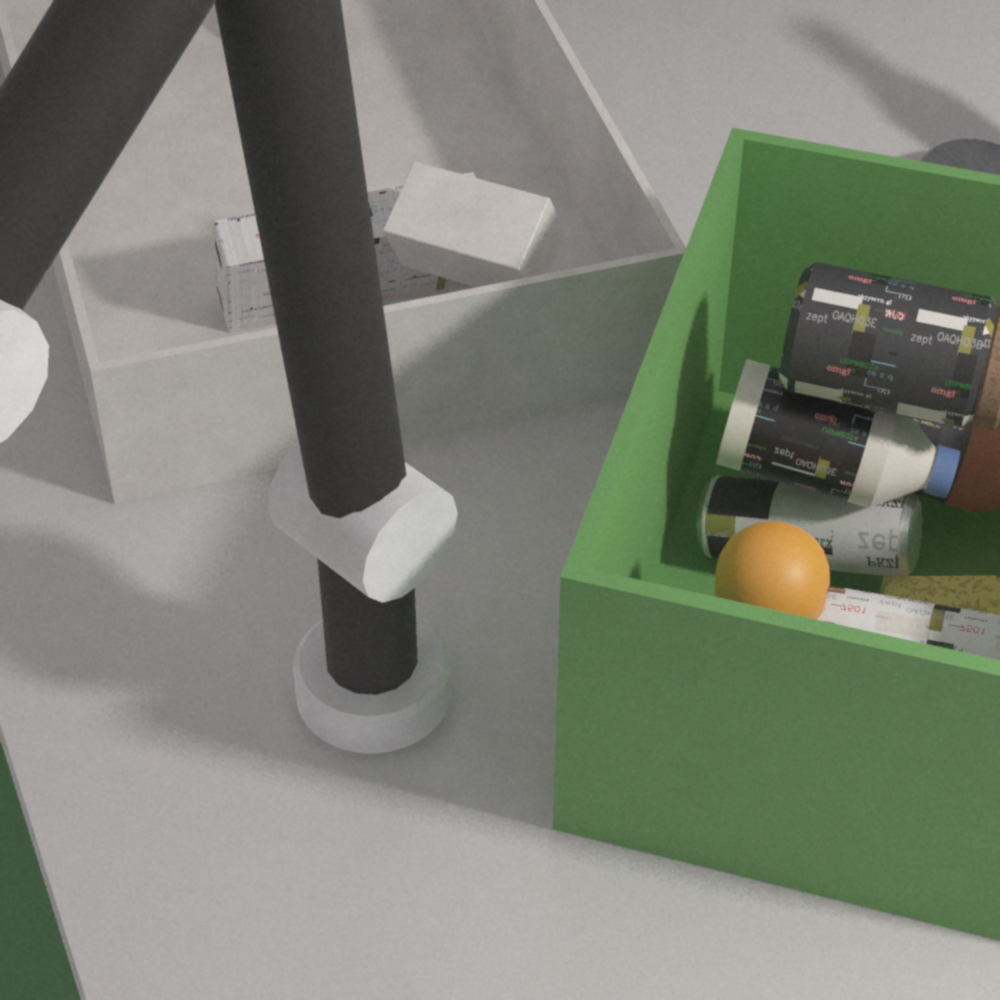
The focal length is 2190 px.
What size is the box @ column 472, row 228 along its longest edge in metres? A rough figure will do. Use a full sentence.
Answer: A ruler laid along the box @ column 472, row 228 would read about 0.1 m.
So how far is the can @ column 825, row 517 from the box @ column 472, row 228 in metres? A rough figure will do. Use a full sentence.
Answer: The straight-line distance between the can @ column 825, row 517 and the box @ column 472, row 228 is 0.3 m.
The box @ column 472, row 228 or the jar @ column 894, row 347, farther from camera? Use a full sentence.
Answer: In this photo, of the box @ column 472, row 228 and the jar @ column 894, row 347, the more distant one is the box.
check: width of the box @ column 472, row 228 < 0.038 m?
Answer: No.
